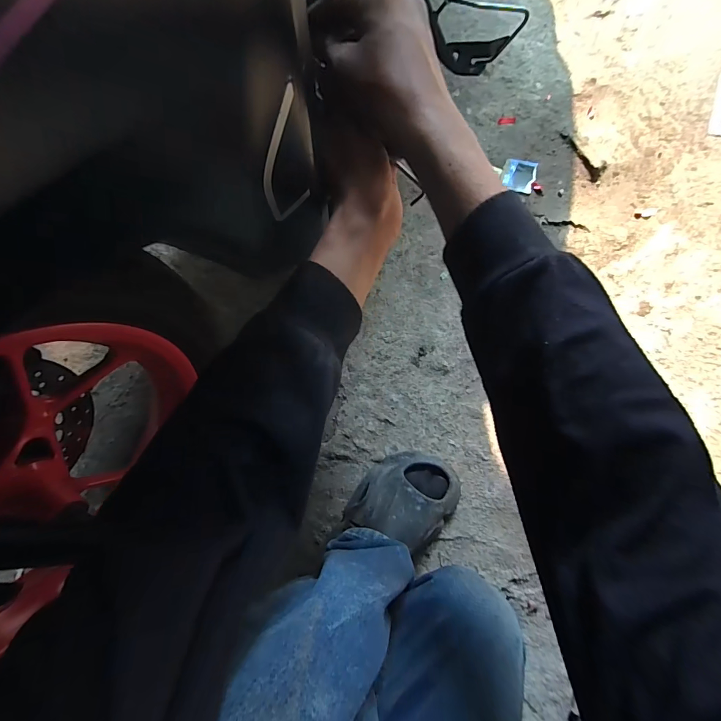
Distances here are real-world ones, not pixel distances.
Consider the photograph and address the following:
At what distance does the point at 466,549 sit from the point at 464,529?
2.8cm

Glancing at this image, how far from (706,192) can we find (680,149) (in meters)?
0.071

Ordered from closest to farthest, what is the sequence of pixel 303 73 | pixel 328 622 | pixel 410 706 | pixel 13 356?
pixel 303 73 → pixel 328 622 → pixel 13 356 → pixel 410 706

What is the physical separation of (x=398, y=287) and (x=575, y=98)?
37.3 centimetres

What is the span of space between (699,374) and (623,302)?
134 mm

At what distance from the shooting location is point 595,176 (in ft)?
1.720

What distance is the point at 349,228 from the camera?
0.854ft

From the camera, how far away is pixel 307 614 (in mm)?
243

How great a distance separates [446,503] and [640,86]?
2.136ft

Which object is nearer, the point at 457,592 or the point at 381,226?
the point at 381,226

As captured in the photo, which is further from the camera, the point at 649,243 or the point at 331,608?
the point at 649,243

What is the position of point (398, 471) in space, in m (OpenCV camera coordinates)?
(0.053, 0.158, 0.520)

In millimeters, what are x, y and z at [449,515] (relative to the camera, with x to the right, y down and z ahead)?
(130, 227, 535)

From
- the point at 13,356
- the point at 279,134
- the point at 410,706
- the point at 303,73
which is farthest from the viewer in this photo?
the point at 410,706

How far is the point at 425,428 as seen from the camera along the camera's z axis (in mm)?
551

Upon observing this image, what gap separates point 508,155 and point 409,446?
46.6 centimetres

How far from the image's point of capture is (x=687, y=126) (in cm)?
50.9

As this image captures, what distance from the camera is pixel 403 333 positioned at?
1.859 feet

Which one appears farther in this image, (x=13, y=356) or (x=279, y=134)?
(x=13, y=356)

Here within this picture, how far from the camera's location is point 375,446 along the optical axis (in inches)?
22.13

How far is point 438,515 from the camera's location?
507mm

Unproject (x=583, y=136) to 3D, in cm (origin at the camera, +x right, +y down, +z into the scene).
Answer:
(32.1, -32.3, 52.8)

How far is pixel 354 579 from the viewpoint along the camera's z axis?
0.307 meters
